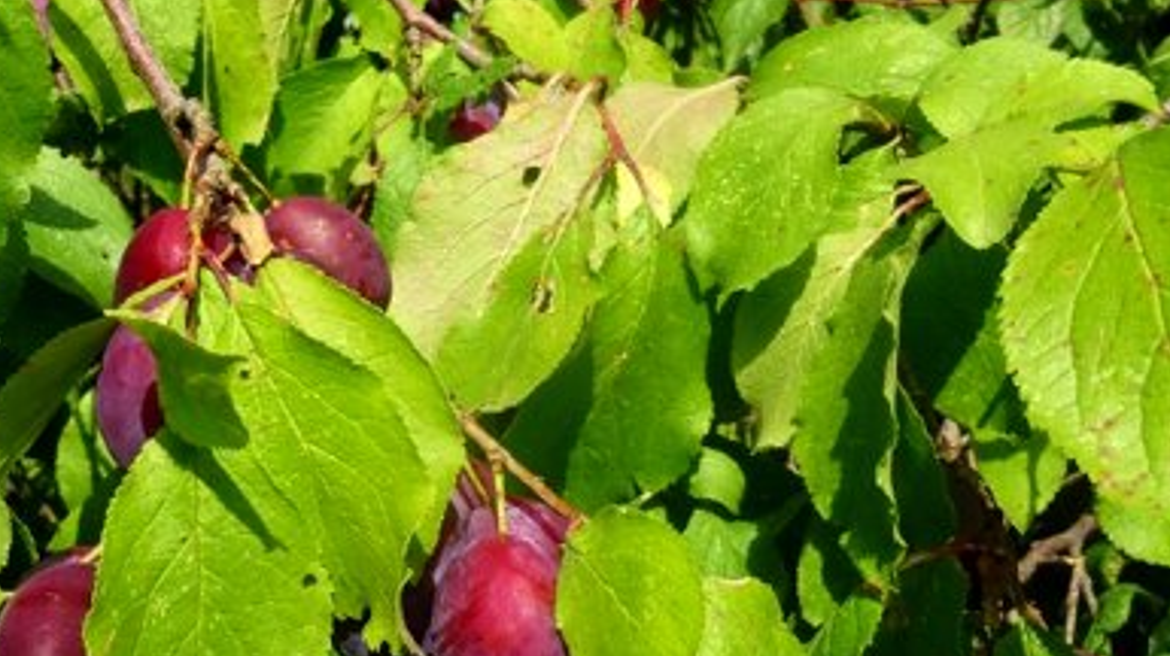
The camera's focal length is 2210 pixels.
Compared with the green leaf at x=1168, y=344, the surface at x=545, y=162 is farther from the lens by 94mm.
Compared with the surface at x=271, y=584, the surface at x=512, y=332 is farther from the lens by 65mm.
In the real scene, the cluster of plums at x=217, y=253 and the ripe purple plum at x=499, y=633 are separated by 78mm, point to point.
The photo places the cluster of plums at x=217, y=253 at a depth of 352mm.
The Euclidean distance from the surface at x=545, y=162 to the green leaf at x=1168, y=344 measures 135mm.
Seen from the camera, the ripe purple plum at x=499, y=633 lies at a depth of 365mm.
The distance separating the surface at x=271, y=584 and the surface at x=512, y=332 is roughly 88mm.
